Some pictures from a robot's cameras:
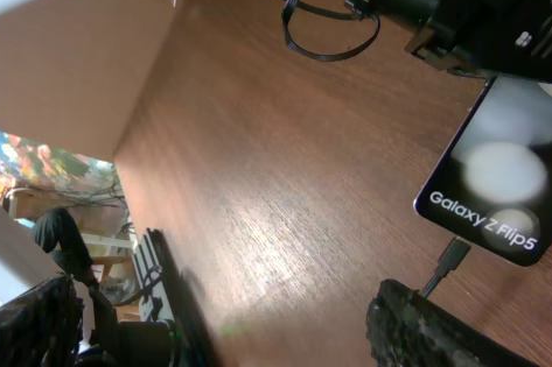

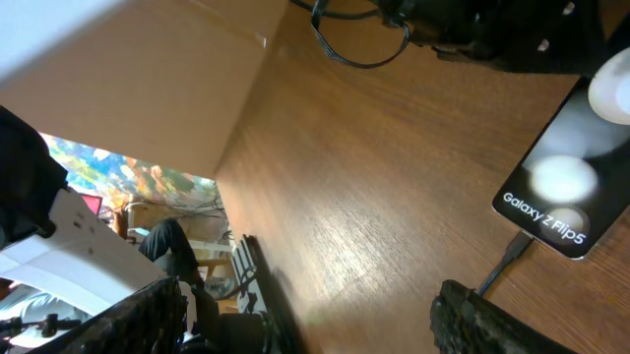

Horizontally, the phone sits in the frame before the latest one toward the right.
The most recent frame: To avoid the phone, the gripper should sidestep left.
